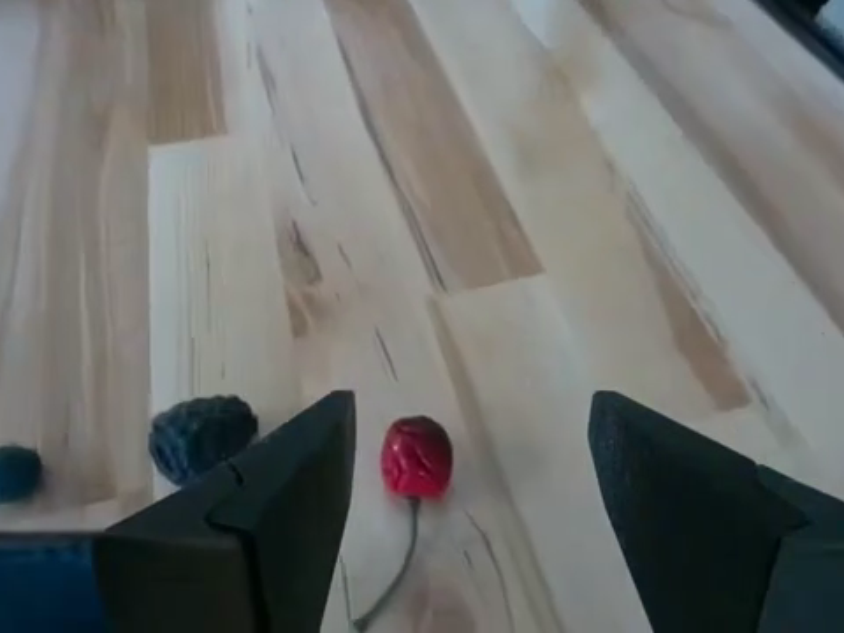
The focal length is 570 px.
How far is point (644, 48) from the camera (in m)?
0.280
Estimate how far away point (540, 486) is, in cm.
15.8
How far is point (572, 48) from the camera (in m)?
0.278
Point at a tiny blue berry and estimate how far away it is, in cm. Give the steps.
Pixel: (6, 473)
Endpoints: (1, 445), (12, 502)
Apparent span = √((12 − 1)² + (502 − 445)²) = 58 px
Actual span ≈ 1.5 cm
Depth = focal length × actual span / apparent span = 570 × 1.5 / 58 = 14.7 cm
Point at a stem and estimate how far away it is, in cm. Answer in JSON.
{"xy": [414, 524], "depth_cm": 15.1}
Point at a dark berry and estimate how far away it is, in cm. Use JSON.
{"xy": [201, 436], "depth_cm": 14.4}
